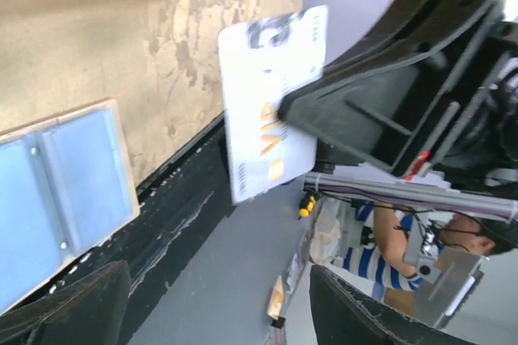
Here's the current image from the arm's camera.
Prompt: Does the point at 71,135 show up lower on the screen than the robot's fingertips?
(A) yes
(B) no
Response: (B)

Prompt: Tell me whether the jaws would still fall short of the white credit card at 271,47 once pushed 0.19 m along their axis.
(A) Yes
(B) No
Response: (B)

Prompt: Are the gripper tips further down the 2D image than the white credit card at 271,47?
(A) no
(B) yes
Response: (B)

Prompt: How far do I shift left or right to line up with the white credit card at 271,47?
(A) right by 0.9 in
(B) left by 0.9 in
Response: (A)

